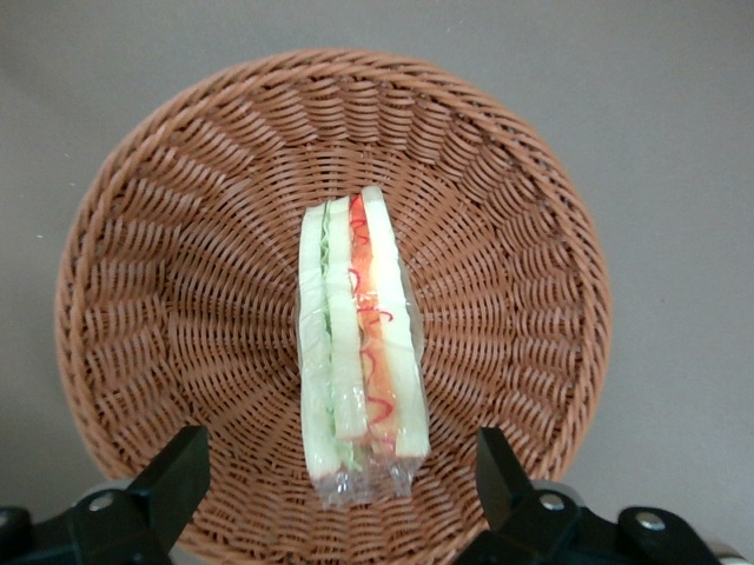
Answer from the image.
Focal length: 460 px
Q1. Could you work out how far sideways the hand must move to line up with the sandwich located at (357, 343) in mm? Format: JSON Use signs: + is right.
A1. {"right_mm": 3}

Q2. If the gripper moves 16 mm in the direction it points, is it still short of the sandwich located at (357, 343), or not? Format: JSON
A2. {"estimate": true}

